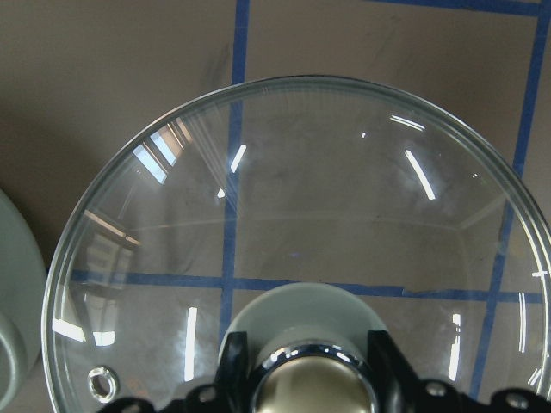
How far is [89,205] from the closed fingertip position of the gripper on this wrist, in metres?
0.125

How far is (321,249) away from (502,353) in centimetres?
18.8

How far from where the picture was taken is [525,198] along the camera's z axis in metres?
0.190

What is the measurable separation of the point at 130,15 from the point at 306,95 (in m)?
0.179

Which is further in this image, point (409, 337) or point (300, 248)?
point (409, 337)

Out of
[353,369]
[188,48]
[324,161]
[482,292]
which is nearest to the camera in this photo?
[353,369]

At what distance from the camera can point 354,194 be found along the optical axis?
0.296 metres

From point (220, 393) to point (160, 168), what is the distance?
0.147 meters

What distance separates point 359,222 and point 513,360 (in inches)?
7.51

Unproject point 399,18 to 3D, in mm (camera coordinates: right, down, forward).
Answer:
(91, -143, 307)

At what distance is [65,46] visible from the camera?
299mm

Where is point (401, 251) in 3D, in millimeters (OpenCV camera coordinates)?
(101, 40, 333)

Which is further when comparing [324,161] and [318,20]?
[318,20]

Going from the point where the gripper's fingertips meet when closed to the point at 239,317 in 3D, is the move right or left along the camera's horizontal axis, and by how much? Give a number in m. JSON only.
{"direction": "left", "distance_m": 0.027}

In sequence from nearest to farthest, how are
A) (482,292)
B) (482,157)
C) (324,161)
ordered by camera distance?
(482,157), (324,161), (482,292)

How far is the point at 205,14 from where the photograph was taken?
0.300 m

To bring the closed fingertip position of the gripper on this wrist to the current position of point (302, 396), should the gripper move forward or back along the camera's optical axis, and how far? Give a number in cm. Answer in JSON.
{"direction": "back", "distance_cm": 4.0}

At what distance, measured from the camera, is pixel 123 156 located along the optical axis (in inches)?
7.74

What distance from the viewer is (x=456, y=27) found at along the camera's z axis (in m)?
0.310

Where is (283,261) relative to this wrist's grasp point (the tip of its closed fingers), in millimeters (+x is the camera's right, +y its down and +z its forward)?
(-8, -13, 168)

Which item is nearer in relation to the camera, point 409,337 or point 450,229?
point 450,229

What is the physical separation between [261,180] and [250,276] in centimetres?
9.1

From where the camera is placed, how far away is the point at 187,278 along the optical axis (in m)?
0.319

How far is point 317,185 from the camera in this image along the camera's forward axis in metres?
0.290

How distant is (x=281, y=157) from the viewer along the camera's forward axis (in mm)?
267

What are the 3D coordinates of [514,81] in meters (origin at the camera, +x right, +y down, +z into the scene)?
(0.188, -0.099, 0.320)

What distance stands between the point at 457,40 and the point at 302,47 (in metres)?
0.122
